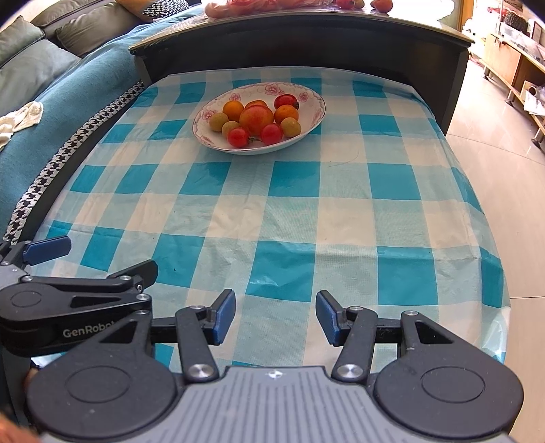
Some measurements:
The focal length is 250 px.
Comparing the surface at [349, 62] and the larger orange-red fruit seen at [255, 119], the more distant object is the surface at [349, 62].
The surface at [450, 158] sits 26.1 centimetres from the camera.
In camera coordinates, the surface at [437, 159] has a depth of 26.3 centimetres.
The distance from the surface at [437, 159] to the larger orange-red fruit seen at [255, 119] is 23.9 centimetres.
The image puts the surface at [400, 434] at a depth of 3.4 centimetres.
The straight-line distance between the surface at [289, 224] and the surface at [91, 258] is 24.6 centimetres.
In camera coordinates, the surface at [91, 258] has a depth of 25.2 centimetres.
